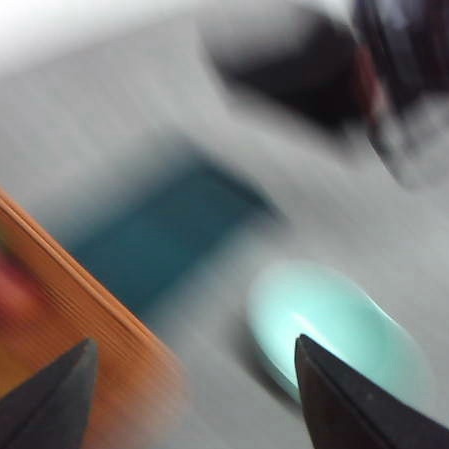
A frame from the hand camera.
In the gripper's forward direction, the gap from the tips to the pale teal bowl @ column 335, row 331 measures 27 centimetres.
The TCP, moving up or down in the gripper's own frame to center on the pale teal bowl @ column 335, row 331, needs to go 16 centimetres down.
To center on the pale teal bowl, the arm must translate right.
